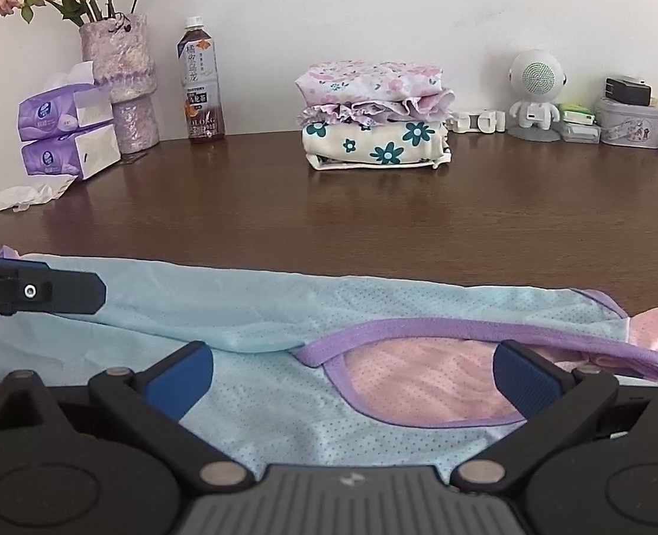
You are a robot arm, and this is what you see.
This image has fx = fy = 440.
Query: How far away does the spot at pixel (25,241) sit from the point where this was shot (meters)?
Result: 0.413 m.
Query: Is the spot at pixel (544,255) nearer the camera than the spot at pixel (166,147) is? (yes/no)
Result: Yes.
Query: Need the farther of the spot at pixel (372,122) and the spot at pixel (333,283) from the camera.
Result: The spot at pixel (372,122).
Query: Where along the depth axis is the spot at pixel (409,109), counting from the camera (meters)?
Result: 0.461 m.
Query: how far apart the spot at pixel (166,147) and the spot at pixel (334,74)
[meters]
Result: 0.356 m.
Query: From this vantage point, how far off is the spot at pixel (334,74) (meters)?
Result: 0.489 m.
Query: Distance between the spot at pixel (544,255) and the spot at pixel (372,122) please
[meters]
Result: 0.257 m.
